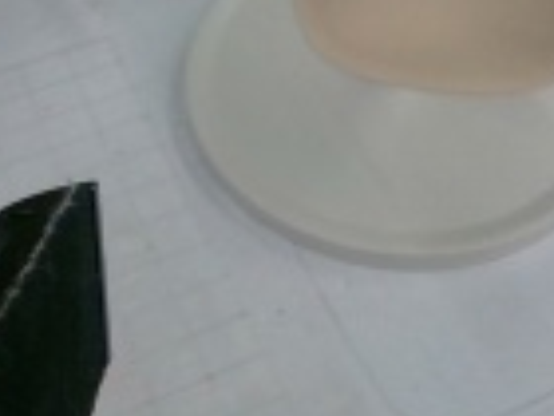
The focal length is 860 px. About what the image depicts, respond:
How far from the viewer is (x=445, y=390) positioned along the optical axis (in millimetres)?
324

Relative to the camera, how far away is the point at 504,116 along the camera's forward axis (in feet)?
1.258

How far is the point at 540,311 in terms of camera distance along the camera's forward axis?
342mm

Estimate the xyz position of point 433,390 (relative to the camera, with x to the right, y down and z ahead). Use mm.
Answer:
(59, 69, 325)

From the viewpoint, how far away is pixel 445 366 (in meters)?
0.330

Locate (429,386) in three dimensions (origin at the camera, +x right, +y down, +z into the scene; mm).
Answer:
(58, 68, 326)

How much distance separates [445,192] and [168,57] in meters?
0.160

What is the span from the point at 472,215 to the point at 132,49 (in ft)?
0.634

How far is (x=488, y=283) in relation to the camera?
0.350 m

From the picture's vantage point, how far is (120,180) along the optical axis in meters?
0.389

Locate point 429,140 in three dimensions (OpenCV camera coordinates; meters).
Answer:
(0.067, -0.030, 0.379)

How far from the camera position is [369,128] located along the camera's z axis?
15.14 inches

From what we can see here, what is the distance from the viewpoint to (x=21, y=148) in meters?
0.402

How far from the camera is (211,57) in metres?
0.416
